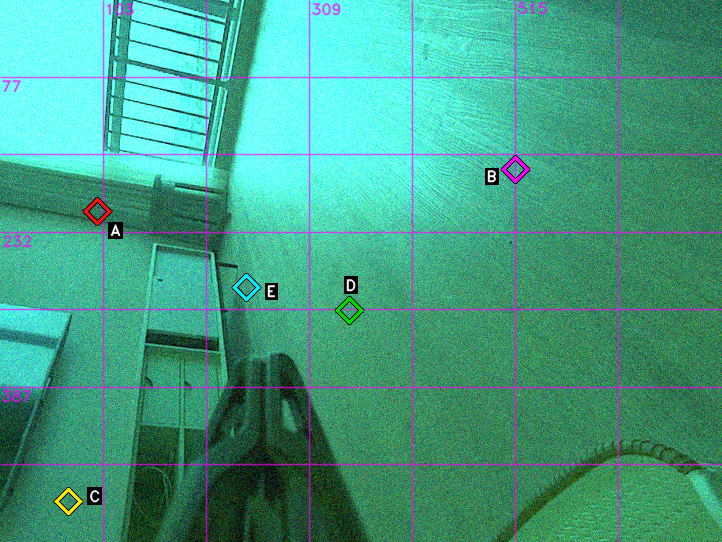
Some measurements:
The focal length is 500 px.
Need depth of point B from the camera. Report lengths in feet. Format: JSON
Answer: {"result_ft": 2.6}
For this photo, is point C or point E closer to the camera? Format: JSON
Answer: {"result": "point C"}
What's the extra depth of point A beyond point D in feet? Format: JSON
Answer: {"result_ft": 7.1}
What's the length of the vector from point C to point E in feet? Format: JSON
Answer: {"result_ft": 4.2}
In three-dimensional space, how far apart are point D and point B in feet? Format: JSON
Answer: {"result_ft": 2.0}
